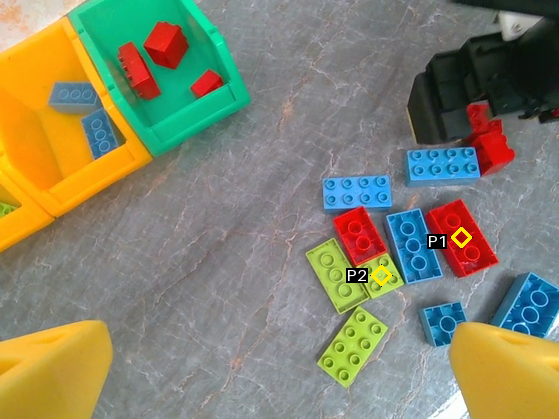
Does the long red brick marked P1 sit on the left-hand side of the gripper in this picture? No.
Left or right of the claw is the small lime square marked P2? right
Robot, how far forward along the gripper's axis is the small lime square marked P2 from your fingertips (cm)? 18.1
